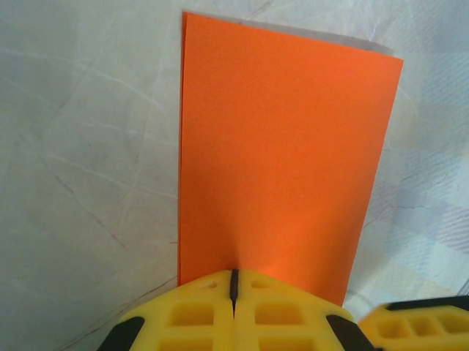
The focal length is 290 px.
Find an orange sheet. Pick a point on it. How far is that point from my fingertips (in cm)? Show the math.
Where the fingertips would meet: at (232, 285), depth ≈ 9.3 cm
Orange sheet: at (286, 112), depth ≈ 7.8 cm
Forward = object depth − fingertip depth = 7.8 − 9.3 = -1.5 cm
Right of the fingertips ≈ 1.4 cm
Down from the fingertips ≈ -5.2 cm
Total distance = √(forward² + right² + down²) = √((-1.5)² + 1.4² + (-5.2)²) = 5.6 cm
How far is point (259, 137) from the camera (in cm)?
7.4
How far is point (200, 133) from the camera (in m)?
0.060
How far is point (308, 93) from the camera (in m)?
0.081
